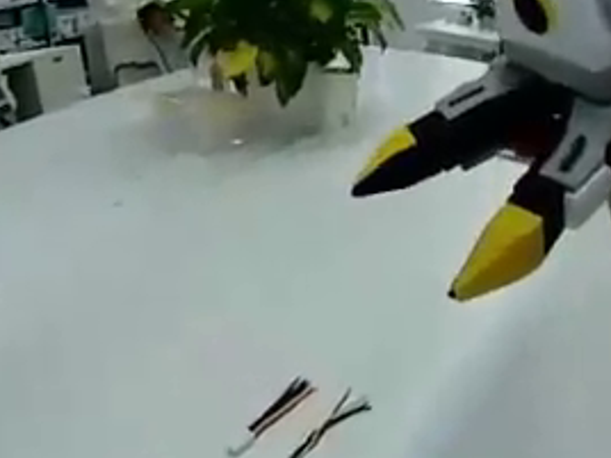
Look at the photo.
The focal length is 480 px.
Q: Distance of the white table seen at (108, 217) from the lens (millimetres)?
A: 540 millimetres
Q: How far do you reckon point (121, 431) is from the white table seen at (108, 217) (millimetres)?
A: 326 millimetres
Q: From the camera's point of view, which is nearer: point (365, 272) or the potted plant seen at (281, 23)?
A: point (365, 272)
